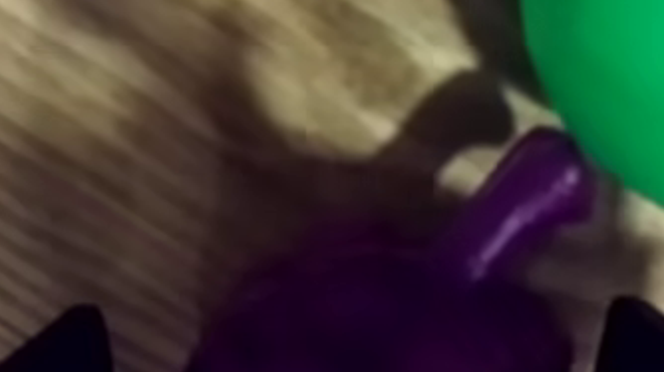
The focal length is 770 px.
(1) What's the distance from my viewpoint to the round wooden board @ (68, 90) in centimetres?
Solution: It's roughly 13 centimeters from the lens.
(2) what is distance of the point at (400, 201) to the camera
In centimetres, please.
Solution: 15 centimeters from the camera.
(3) For this image, determine the depth of the point at (84, 110). In centimetres, please.
Solution: It's 14 centimeters away.
(4) For this image, determine the depth of the point at (517, 132). In centimetres, please.
Solution: The depth is 14 centimeters.
(5) Roughly how far is the point at (539, 221) from the round wooden board @ (68, 90) in the actual scene in centimetres?
Solution: I get 9 centimeters.
(6) The point at (539, 221) and the point at (442, 184): which is further from the camera?
Solution: The point at (442, 184), it's more distant.
(7) Give me the depth of the point at (452, 62). In centimetres, please.
Solution: Somewhere near 14 centimeters.
